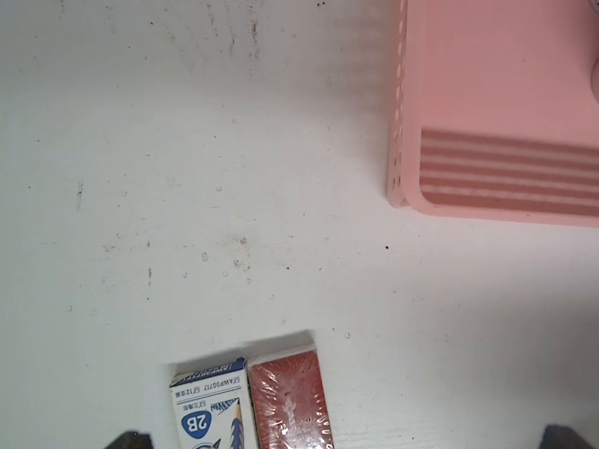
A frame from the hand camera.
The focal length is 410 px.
[request] Give the depth of pixel <56, 422> relative to the camera. Answer in centimeters.
[reply] Approx. 28.4 centimeters
[request] depth of pixel <205, 347>
Answer in centimeters.
[reply] Approx. 28.9 centimeters
[request] Give me the depth of pixel <51, 93>. Answer in centimeters.
[reply] Approx. 28.9 centimeters
[request] Guess how far pixel <131, 68> is from the lens. Answer in centimeters.
[reply] Approx. 29.2 centimeters
[request] How far into the scene is pixel <303, 434>, counting from the camera in centimeters?
[reply] Approx. 27.6 centimeters
[request] Measure pixel <60, 203> to pixel <205, 347>, straight line. Answer in centimeters.
[reply] Approx. 12.9 centimeters
[request] Looking at this photo, what's the depth of pixel <60, 203> in centimeters?
[reply] Approx. 28.8 centimeters
